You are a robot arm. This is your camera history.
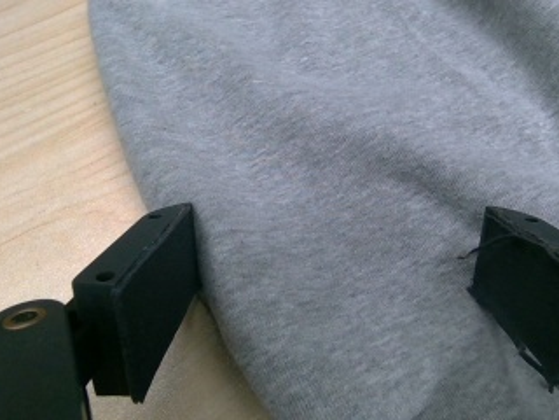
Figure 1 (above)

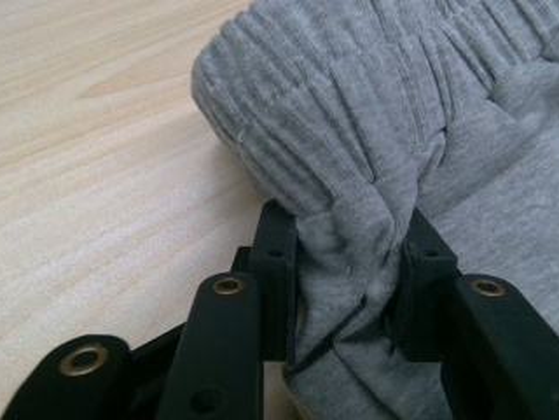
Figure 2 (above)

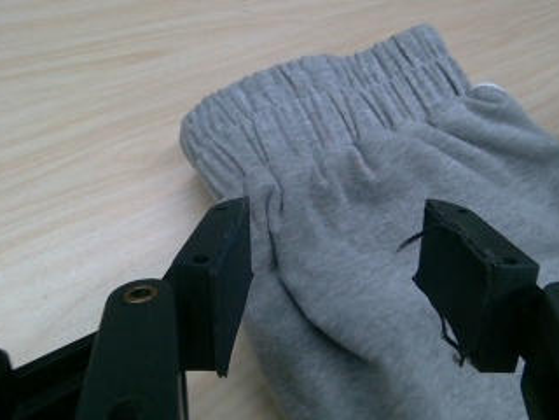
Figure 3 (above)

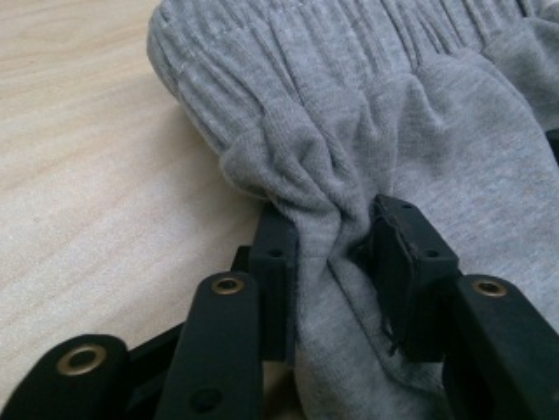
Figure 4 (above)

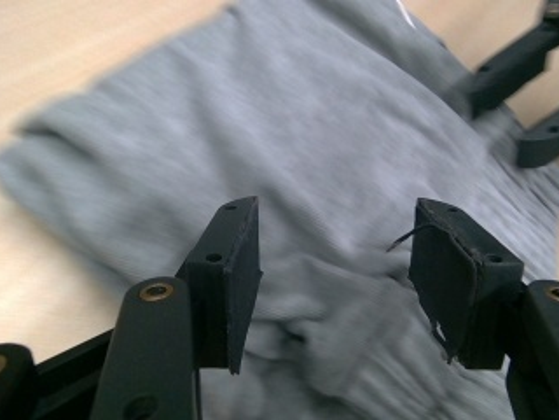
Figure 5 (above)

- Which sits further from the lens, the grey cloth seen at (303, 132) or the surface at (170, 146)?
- the grey cloth seen at (303, 132)
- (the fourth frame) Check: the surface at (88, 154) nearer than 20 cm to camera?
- yes
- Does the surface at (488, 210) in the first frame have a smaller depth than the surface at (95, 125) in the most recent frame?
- yes
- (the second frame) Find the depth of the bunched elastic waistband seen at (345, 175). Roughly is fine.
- 9 cm
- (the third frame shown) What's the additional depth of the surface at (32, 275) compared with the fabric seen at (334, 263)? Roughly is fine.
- 2 cm
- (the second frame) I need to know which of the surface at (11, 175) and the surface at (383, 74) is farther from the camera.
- the surface at (11, 175)
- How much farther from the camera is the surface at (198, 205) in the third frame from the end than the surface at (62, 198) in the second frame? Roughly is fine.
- 6 cm
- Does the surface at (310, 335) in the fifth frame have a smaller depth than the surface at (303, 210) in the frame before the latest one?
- no
